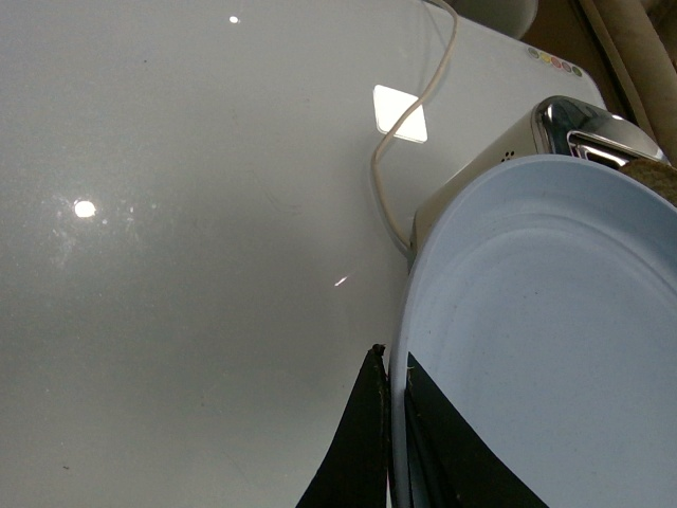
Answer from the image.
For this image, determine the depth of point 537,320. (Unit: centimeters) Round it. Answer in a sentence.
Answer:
The distance from the camera to point 537,320 is 15 cm.
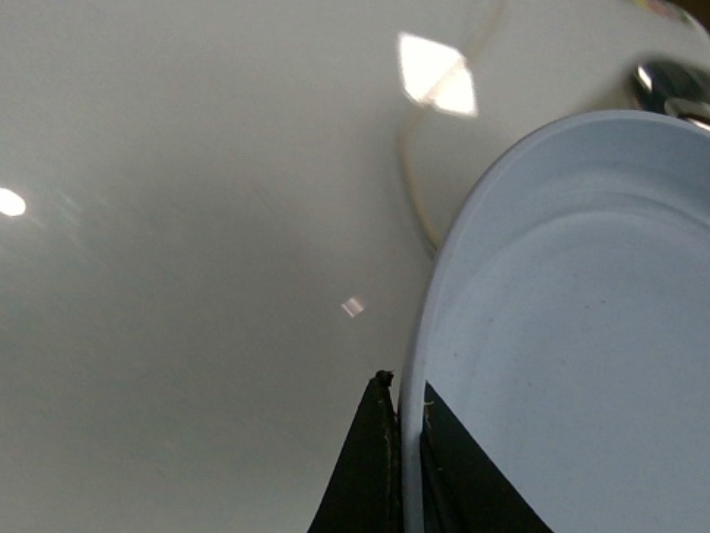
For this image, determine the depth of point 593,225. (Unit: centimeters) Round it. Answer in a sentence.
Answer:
The distance from the camera to point 593,225 is 16 cm.
